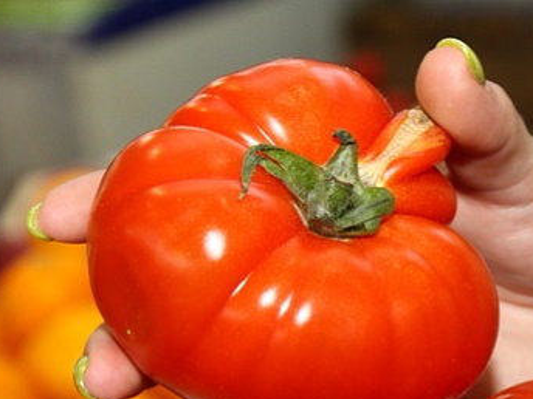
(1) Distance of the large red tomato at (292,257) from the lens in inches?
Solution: Along the camera's viewing axis, the large red tomato at (292,257) is 21.4in out.
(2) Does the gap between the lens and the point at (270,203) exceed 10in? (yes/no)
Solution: yes
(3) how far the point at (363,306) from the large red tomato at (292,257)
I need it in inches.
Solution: The actual distance between the point at (363,306) and the large red tomato at (292,257) is close to 0.9in.
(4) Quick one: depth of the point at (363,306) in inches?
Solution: The point at (363,306) appears at a camera distance of 21.4in.
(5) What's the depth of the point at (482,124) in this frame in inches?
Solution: The point at (482,124) is at a depth of 23.2in.
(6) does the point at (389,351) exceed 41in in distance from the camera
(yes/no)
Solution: no
